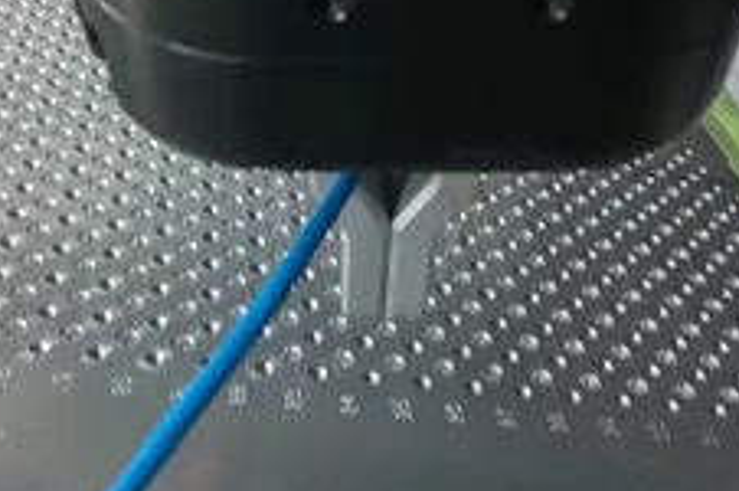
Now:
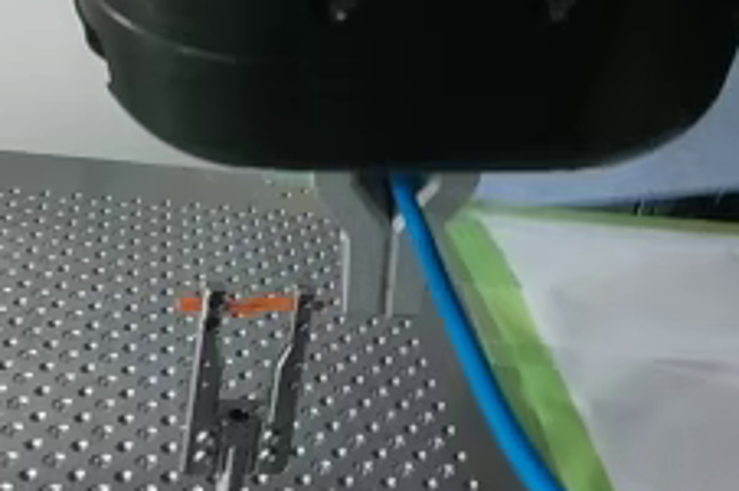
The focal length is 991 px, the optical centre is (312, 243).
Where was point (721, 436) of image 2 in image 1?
out of view
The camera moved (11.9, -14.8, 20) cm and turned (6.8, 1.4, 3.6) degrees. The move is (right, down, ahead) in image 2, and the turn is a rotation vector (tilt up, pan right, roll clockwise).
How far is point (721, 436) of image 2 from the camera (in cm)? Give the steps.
Same point in image 1: out of view, so can't triangulate
Depth by eye ~ 54.6 cm
